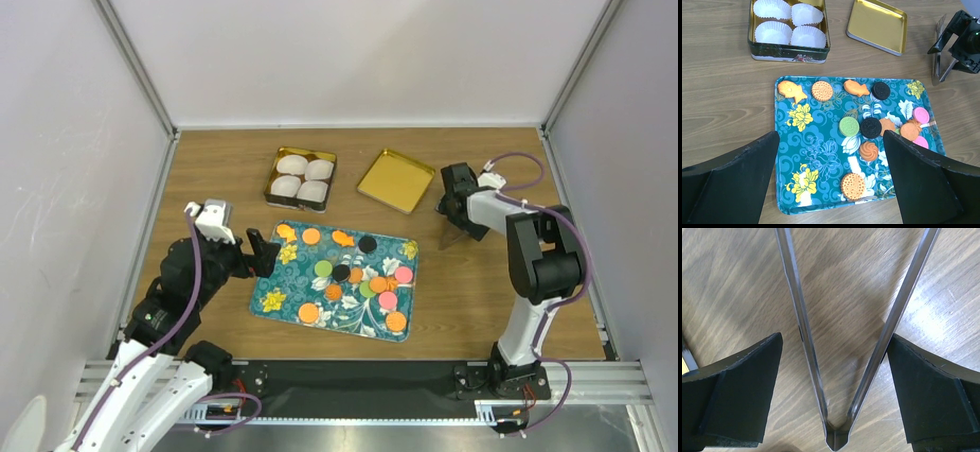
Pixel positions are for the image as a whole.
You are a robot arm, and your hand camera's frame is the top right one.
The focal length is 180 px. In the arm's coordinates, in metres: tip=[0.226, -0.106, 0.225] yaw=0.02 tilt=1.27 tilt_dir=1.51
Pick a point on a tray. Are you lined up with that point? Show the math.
Tray: pixel (821, 159)
Going straight down, the gripper lands at: (804, 164)
Error right in the picture ≈ 0.032 m
Error up in the picture ≈ 0.011 m
Picture right, in the arm's axes = (cos(yaw), sin(yaw)) = (cos(0.02), sin(0.02)) = (1.000, 0.020)
Picture up, in the arm's axes = (-sin(yaw), cos(yaw)) = (-0.020, 1.000)
Move = error right × picture right + error up × picture up = 0.032 × (1.000, 0.020) + 0.011 × (-0.020, 1.000) = (0.032, 0.012) m
Goal = tip + move = (0.226, -0.106) + (0.032, 0.012) = (0.258, -0.094) m
Distance to move = √(0.032² + 0.012²) = 0.034 m
Lined up (within 0.02 m)? 0.034 ≥ 0.02, so no
